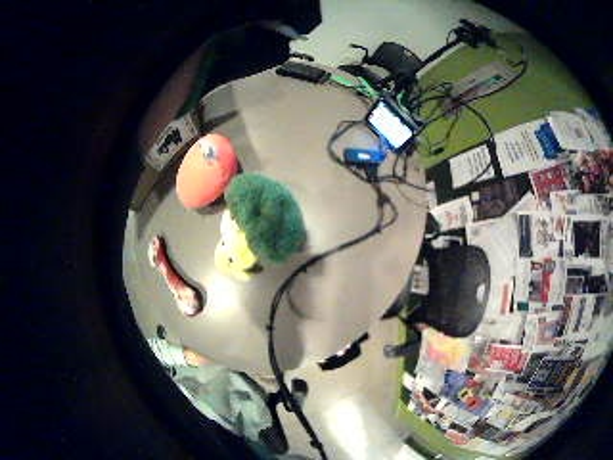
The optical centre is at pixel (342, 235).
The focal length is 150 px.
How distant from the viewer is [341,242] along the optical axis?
11.75 inches

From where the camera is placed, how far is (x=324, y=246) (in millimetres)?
286

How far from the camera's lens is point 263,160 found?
0.250 m

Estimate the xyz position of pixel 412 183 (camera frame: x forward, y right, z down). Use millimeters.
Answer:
(371, 197, -147)

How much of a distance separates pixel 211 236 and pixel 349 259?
0.283 m

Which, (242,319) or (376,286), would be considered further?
(376,286)

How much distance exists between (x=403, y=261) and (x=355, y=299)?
0.156 m

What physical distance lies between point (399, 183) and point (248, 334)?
505mm

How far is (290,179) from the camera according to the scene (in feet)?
0.877

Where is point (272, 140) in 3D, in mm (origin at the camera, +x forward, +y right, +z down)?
(257, -151, -204)

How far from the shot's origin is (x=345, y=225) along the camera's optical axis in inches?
11.88

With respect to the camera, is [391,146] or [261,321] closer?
[261,321]

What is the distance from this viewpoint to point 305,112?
28.0 centimetres

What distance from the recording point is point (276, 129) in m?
0.259

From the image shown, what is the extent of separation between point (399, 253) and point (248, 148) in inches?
16.76

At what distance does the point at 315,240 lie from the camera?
0.279 meters

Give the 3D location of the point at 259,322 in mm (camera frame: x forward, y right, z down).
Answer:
(233, -165, 175)

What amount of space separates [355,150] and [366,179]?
72 millimetres

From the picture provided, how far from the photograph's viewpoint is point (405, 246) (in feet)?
1.165

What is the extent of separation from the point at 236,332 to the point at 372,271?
328 mm

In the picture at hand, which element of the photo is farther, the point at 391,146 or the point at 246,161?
the point at 391,146
